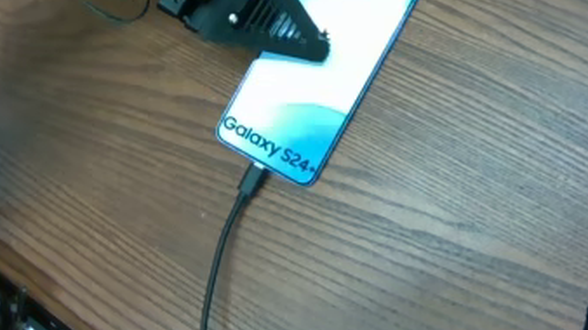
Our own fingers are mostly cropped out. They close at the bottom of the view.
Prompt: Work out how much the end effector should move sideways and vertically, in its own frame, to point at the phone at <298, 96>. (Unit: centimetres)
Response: Move the gripper 1.0 cm to the left and 7.9 cm down.

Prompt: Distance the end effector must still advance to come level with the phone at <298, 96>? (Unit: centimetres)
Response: That'd be 29.3 cm.

